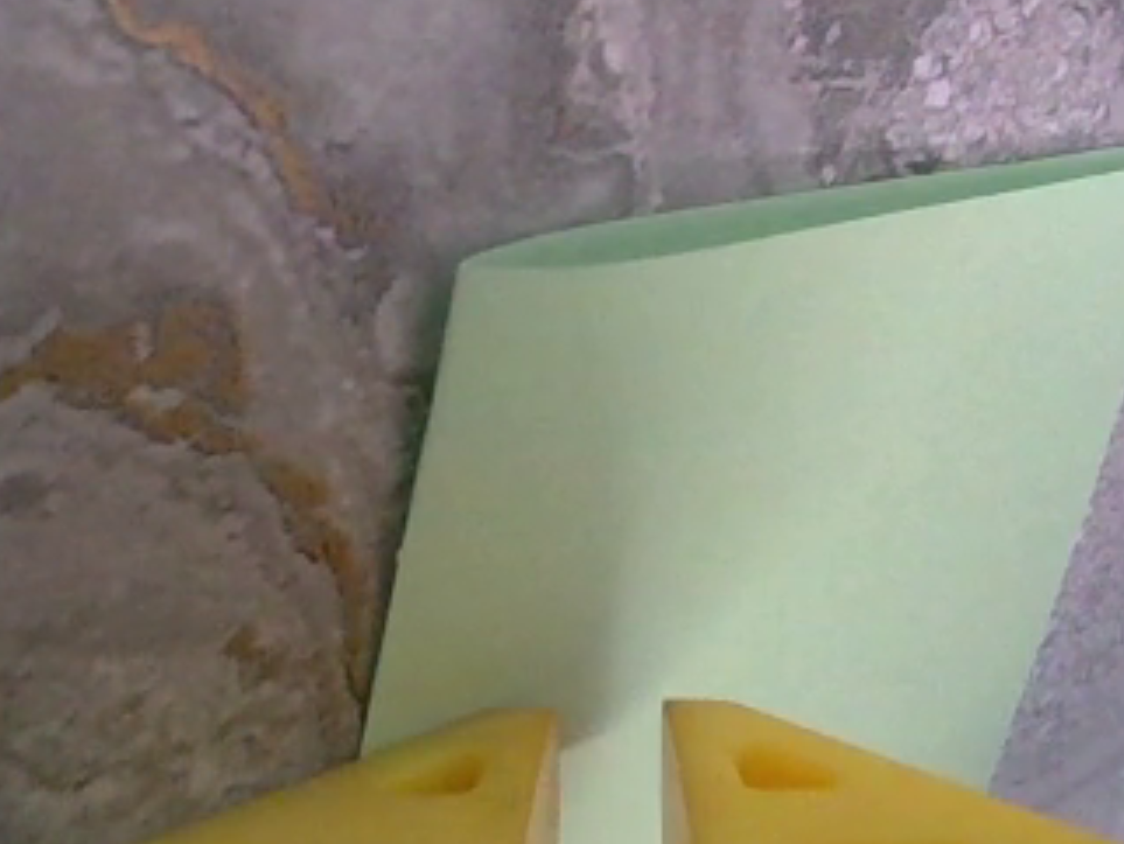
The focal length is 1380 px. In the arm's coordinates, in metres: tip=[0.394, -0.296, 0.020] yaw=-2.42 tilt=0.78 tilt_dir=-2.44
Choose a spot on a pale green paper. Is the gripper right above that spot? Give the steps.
Pale green paper: pixel (761, 453)
Where the gripper would land: (571, 755)
Offset right in the image: about 0.018 m
Offset up in the image: about 0.017 m
Image right, in the arm's axes = (cos(yaw), sin(yaw)) = (cos(-2.42), sin(-2.42)) = (-0.751, -0.661)
Image up, in the arm's axes = (-sin(yaw), cos(yaw)) = (0.661, -0.751)
Move = offset right * image right + offset up * image up = 0.018 * (-0.751, -0.661) + 0.017 * (0.661, -0.751) = (-0.002, -0.025) m
Target = tip + move = (0.394, -0.296) + (-0.002, -0.025) = (0.392, -0.321) m
Length of the move = sqrt((-0.002)^2 + (-0.025)^2) = 0.025 m
Lined up (within 0.02 m)? 0.025 >= 0.02, so no
